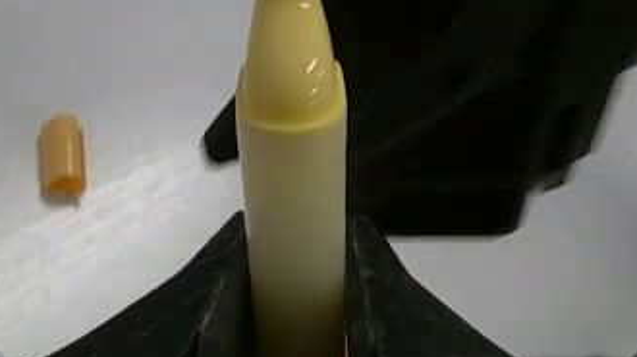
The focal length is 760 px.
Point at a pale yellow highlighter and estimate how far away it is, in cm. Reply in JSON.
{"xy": [292, 85], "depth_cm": 9.3}
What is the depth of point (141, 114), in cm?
45.6
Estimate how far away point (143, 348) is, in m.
0.081
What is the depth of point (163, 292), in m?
0.099
